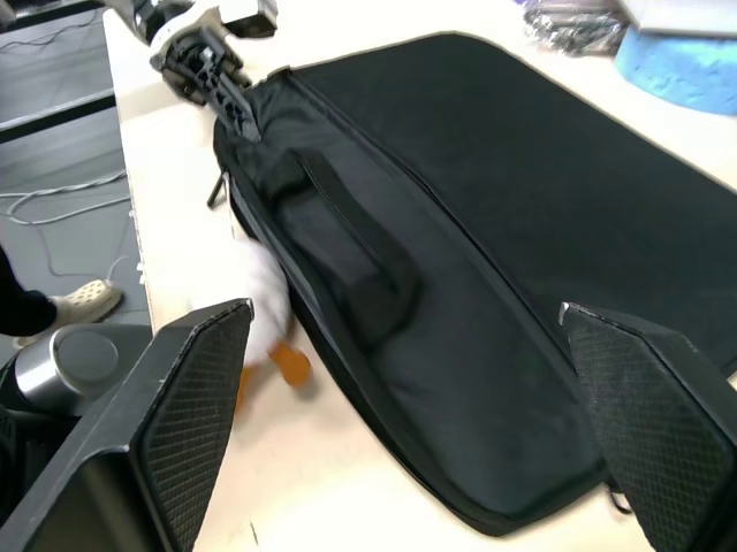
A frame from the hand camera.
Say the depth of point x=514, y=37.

roughly 504 mm

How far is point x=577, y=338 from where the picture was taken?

roughly 98 mm

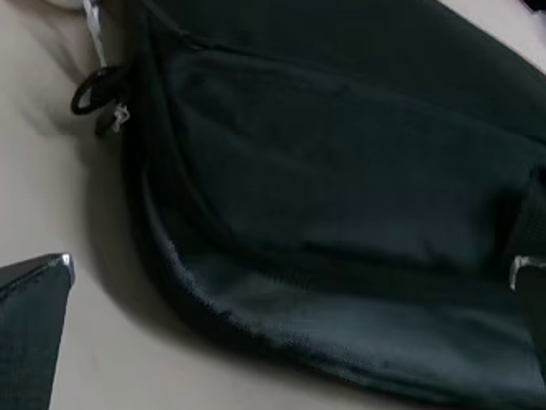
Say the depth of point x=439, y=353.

roughly 225 mm

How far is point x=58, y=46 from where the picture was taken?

roughly 248 mm

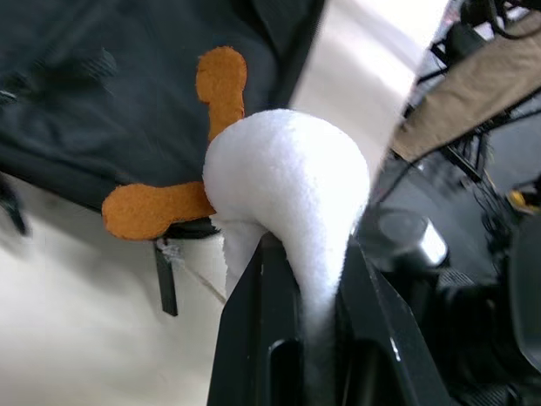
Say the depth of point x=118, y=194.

roughly 94 mm

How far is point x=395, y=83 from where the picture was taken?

roughly 319 mm

